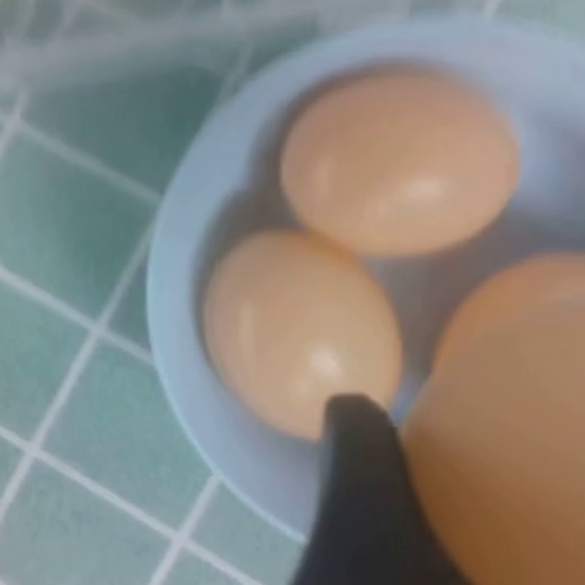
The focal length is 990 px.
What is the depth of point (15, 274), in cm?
27.9
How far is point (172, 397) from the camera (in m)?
0.22
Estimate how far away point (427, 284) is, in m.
0.25
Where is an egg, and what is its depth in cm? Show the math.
Location: (300, 327)
Endpoints: (218, 371), (381, 288)
Size in pixels = √((381 − 218)² + (371 − 288)²) = 183 px
Real size ≈ 4.2 cm
Depth = focal length × real size / size in pixels = 990 × 4.2 / 183 = 22.7 cm
